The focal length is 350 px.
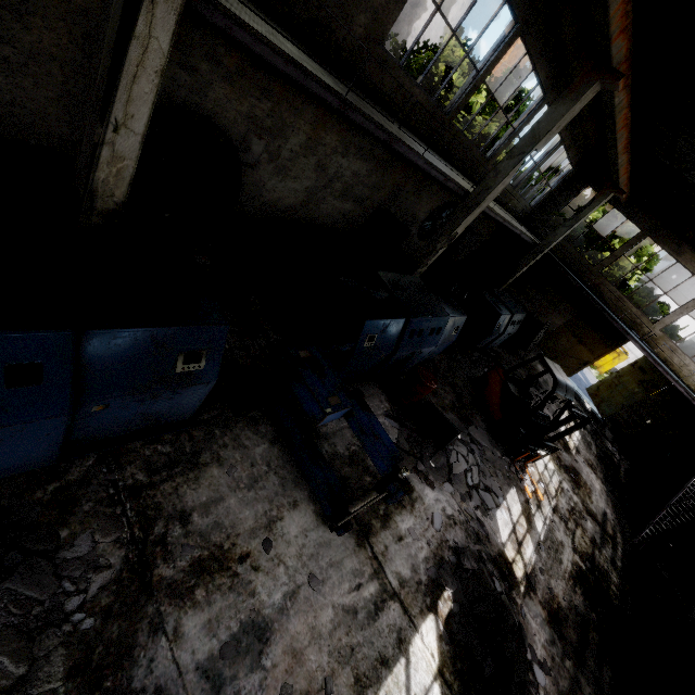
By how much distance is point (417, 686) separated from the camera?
4.59 meters

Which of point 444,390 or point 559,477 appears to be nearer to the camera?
point 444,390

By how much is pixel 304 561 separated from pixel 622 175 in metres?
18.6

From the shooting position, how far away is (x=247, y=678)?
3.62 metres

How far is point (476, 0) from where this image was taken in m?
8.23

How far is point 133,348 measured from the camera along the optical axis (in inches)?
135

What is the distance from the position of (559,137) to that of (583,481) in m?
14.6

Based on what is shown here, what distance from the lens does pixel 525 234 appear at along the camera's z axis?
1560 cm

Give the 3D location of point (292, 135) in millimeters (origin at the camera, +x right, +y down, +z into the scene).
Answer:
(-1338, -5179, 8477)

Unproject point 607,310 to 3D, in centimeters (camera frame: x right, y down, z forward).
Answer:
(1320, -190, 1764)

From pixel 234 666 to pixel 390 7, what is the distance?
444 inches

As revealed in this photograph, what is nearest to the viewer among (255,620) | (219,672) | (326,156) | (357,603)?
(219,672)

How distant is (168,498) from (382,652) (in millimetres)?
3448

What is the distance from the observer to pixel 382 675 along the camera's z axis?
4418mm

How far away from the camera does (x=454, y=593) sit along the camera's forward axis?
5.89 metres

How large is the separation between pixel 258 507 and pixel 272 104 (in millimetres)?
8066

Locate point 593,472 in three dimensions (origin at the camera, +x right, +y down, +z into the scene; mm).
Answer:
(9633, 4912, 13609)

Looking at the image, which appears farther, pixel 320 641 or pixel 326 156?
pixel 326 156

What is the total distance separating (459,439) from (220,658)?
6.78 m

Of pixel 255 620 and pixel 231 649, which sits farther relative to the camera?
pixel 255 620

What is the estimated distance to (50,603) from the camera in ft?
10.2

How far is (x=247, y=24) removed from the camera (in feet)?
13.7

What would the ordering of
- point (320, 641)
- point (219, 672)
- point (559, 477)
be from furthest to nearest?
point (559, 477), point (320, 641), point (219, 672)
